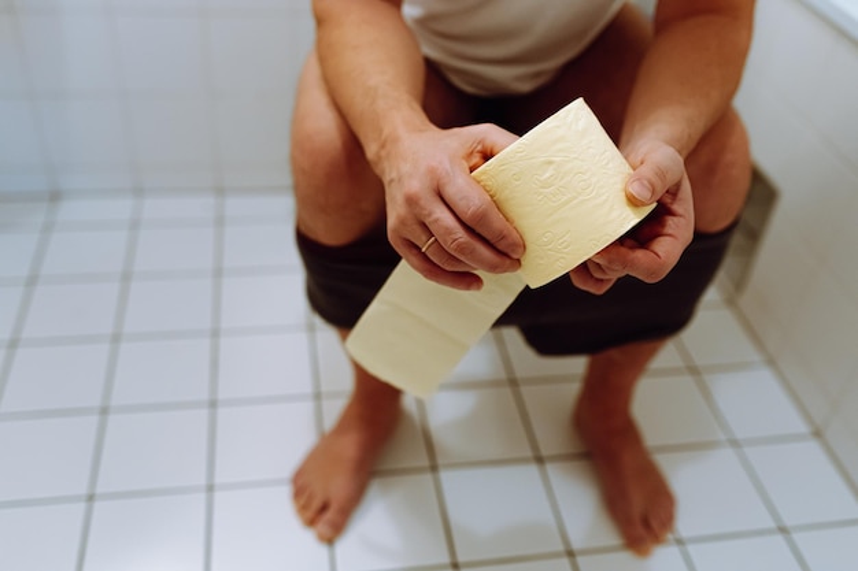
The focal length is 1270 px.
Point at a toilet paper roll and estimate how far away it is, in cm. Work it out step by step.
Location: (551, 233)
Opposite edges: (376, 375), (611, 143)
Apparent size = √((611 − 376)² + (375 − 143)²) = 330 px
True size ≈ 26.2 cm
Depth = focal length × true size / apparent size = 1270 × 26.2 / 330 = 100.8 cm
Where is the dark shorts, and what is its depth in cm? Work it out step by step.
Location: (532, 307)
Opposite edges: (310, 282), (696, 303)
Apparent size = √((696 − 310)² + (303 − 282)²) = 387 px
True size ≈ 38.4 cm
Depth = focal length × true size / apparent size = 1270 × 38.4 / 387 = 126.0 cm
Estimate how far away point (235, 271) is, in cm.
166.8
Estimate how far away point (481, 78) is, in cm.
127.6
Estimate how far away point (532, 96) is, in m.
1.306
